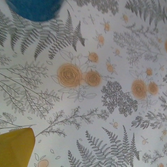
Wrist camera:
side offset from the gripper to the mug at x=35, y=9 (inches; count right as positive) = -3.5
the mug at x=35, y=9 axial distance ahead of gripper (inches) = 5.3
